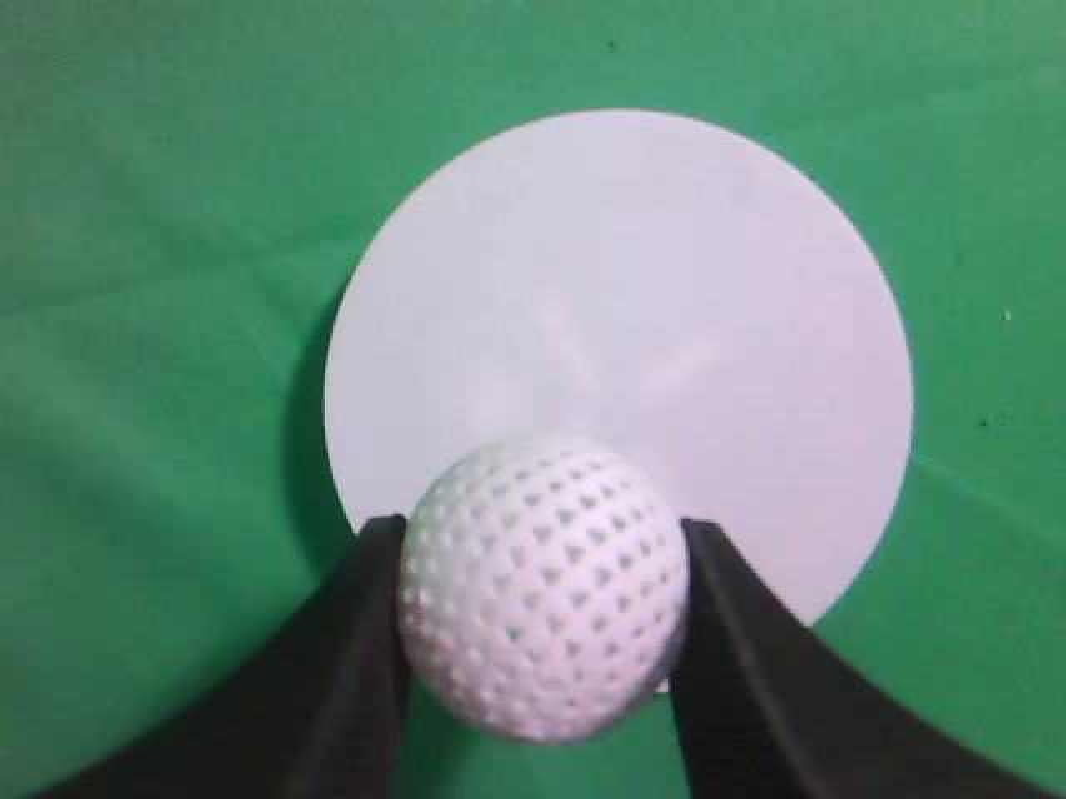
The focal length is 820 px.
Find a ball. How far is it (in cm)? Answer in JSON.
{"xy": [545, 556], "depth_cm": 9.2}
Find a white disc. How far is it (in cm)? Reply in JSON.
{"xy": [630, 282], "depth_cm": 16.9}
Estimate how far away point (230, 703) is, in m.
0.074
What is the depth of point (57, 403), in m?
0.205
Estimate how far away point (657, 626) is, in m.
0.096
